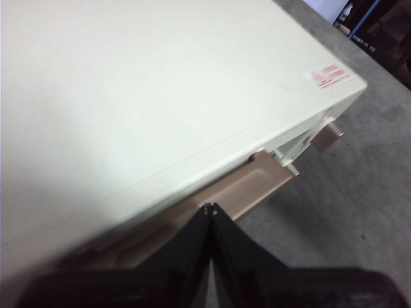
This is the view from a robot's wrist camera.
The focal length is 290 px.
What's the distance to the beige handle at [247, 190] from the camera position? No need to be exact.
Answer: The beige handle at [247, 190] sits about 17 cm away.
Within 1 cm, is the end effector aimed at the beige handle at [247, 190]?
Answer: No.
